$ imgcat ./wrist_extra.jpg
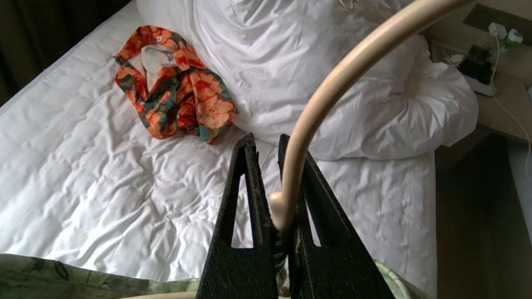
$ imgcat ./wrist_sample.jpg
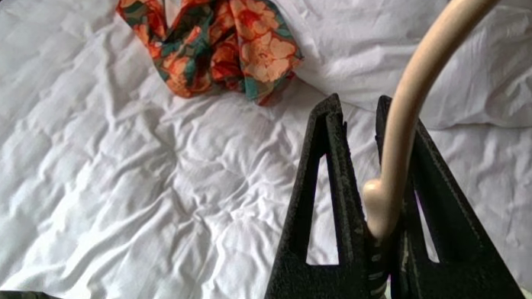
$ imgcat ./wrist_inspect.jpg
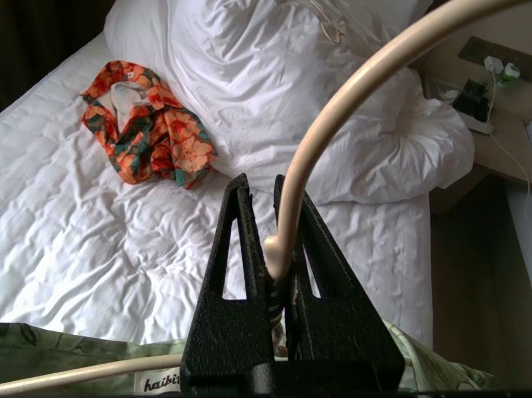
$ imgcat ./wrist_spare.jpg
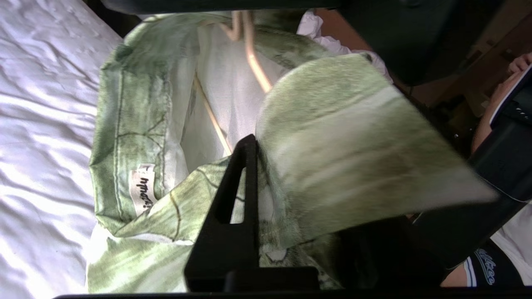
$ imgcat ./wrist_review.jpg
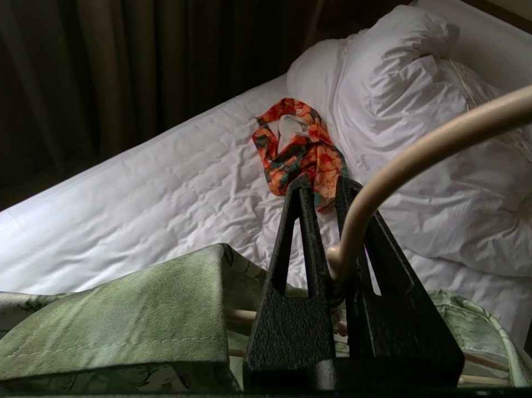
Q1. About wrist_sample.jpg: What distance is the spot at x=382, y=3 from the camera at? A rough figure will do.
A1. approx. 787 millimetres

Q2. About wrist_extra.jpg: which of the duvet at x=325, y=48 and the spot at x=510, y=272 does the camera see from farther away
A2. the spot at x=510, y=272

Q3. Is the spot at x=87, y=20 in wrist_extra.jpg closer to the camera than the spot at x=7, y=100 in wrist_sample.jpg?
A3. no

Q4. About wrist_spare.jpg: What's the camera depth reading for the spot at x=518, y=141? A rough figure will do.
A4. approx. 283 millimetres

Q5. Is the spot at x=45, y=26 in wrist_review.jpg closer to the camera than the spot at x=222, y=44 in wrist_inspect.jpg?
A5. no

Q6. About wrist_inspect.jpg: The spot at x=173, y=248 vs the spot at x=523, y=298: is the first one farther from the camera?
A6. no

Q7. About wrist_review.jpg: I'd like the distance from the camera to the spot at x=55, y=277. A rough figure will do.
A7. approx. 787 millimetres

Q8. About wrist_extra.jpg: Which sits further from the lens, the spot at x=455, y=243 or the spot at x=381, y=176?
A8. the spot at x=455, y=243

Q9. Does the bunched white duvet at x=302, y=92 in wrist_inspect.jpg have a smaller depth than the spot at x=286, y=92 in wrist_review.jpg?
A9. yes

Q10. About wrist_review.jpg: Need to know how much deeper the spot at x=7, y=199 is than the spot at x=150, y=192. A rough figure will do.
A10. approx. 725 millimetres

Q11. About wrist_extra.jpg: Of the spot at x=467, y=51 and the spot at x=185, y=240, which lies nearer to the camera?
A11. the spot at x=185, y=240

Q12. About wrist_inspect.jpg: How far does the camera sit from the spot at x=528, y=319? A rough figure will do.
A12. approx. 1348 millimetres

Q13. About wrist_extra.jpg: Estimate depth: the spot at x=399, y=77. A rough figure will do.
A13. approx. 915 millimetres

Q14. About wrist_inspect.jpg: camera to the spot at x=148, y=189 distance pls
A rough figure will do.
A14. approx. 859 millimetres

